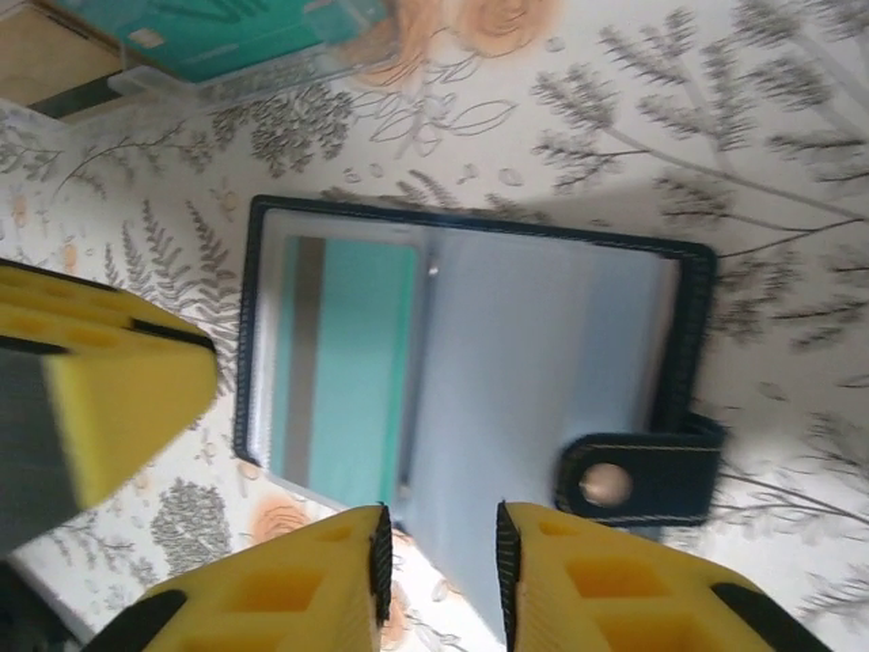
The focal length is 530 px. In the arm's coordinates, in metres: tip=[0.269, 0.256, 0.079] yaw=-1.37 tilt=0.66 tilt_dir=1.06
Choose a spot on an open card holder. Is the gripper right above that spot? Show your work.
Open card holder: pixel (545, 341)
Going straight down, the gripper lands at: (539, 460)
Offset right in the picture ≈ 0.000 m
Offset up in the picture ≈ 0.030 m
Picture right, in the arm's axes = (cos(yaw), sin(yaw)) = (cos(-1.37), sin(-1.37)) = (0.199, -0.980)
Picture up, in the arm's axes = (-sin(yaw), cos(yaw)) = (0.980, 0.199)
Move = offset right · picture right + offset up · picture up = 0.000 · (0.199, -0.980) + 0.030 · (0.980, 0.199) = (0.029, 0.006) m
Target = tip + move = (0.269, 0.256) + (0.029, 0.006) = (0.298, 0.262) m
Distance to move = √(0.029² + 0.006²) = 0.030 m
Lined up (within 0.02 m)? 0.030 ≥ 0.02, so no
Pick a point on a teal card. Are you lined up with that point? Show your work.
Teal card: pixel (355, 366)
Going straight down, the gripper lands at: (539, 460)
Offset right in the picture ≈ -0.064 m
Offset up in the picture ≈ 0.021 m
Picture right, in the arm's axes = (cos(yaw), sin(yaw)) = (cos(-1.37), sin(-1.37)) = (0.199, -0.980)
Picture up, in the arm's axes = (-sin(yaw), cos(yaw)) = (0.980, 0.199)
Move = offset right · picture right + offset up · picture up = -0.064 · (0.199, -0.980) + 0.021 · (0.980, 0.199) = (0.008, 0.067) m
Target = tip + move = (0.269, 0.256) + (0.008, 0.067) = (0.277, 0.323) m
Distance to move = √(0.008² + 0.067²) = 0.067 m
Lined up (within 0.02 m)? 0.067 ≥ 0.02, so no
